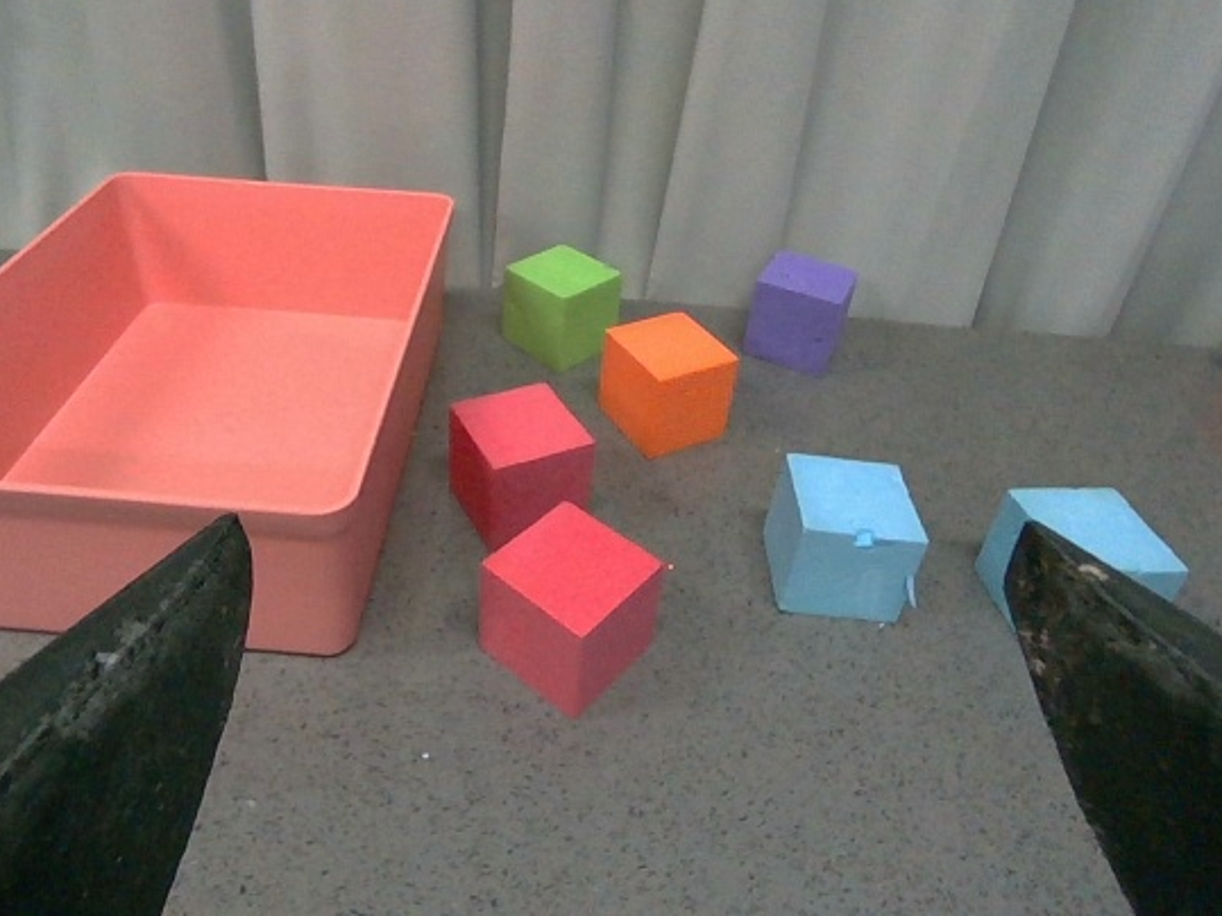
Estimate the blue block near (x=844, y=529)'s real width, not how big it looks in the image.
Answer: Around 0.084m.
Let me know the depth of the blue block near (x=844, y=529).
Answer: Around 0.431m.
